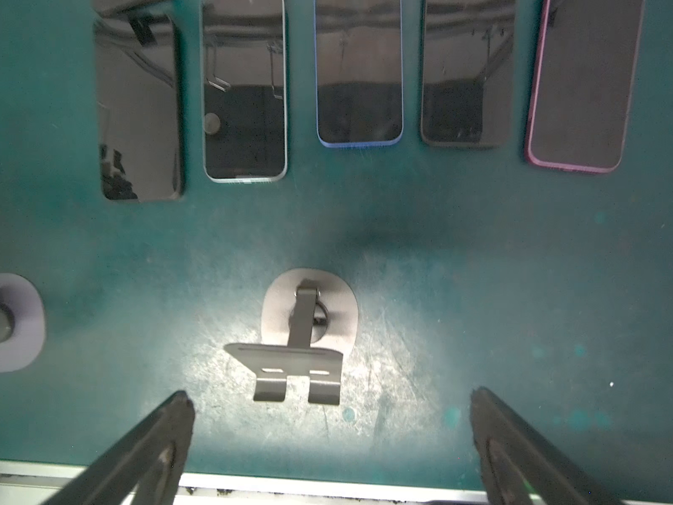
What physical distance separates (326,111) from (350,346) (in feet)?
0.618

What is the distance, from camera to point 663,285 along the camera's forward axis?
0.237 metres

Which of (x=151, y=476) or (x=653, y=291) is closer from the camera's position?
(x=151, y=476)

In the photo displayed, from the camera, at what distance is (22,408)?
259 millimetres

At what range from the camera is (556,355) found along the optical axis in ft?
0.790

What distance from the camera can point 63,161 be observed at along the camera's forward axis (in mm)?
251

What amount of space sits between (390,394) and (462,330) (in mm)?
79

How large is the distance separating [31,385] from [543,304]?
0.457 meters

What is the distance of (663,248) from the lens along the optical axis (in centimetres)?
23.6

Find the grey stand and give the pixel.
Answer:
(298, 345)

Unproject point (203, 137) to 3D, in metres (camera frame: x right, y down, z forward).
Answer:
(-0.115, -0.094, 0.242)

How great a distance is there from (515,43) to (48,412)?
509 millimetres

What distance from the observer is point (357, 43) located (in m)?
0.234

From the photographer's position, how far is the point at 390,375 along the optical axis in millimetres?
245

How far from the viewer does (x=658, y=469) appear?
240 mm

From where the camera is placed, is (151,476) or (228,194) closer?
(151,476)

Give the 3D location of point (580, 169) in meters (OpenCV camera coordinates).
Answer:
(0.198, -0.064, 0.234)
